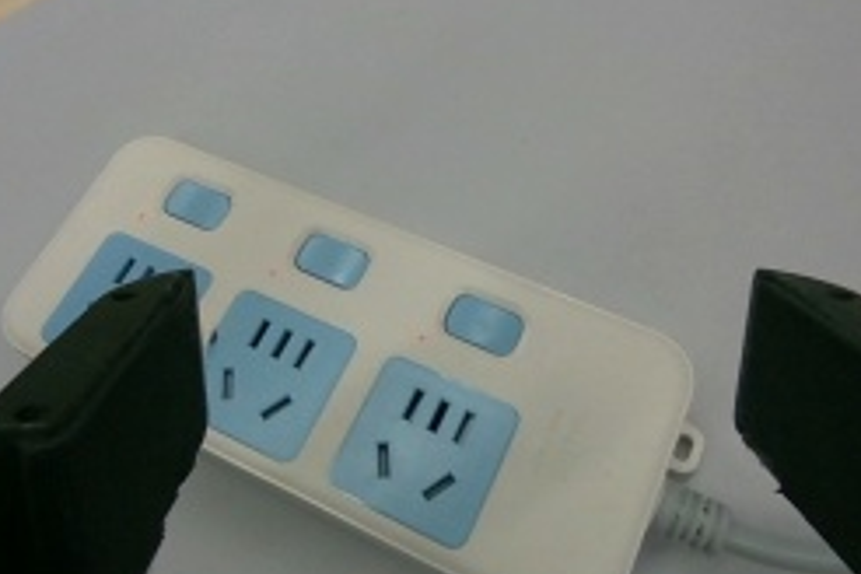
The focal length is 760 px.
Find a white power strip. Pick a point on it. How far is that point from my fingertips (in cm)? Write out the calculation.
Where the fingertips would meet: at (477, 313), depth ≈ 11.4 cm
White power strip: at (435, 397), depth ≈ 17.6 cm
Forward = object depth - fingertip depth = 17.6 - 11.4 = 6.2 cm
Right of the fingertips ≈ -0.4 cm
Down from the fingertips ≈ 2.4 cm
Straight-line distance = √(forward² + right² + down²) = √(6.2² + (-0.4)² + 2.4²) = 6.7 cm
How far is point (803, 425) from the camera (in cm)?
8.7
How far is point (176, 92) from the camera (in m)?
0.263
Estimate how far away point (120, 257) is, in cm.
20.0
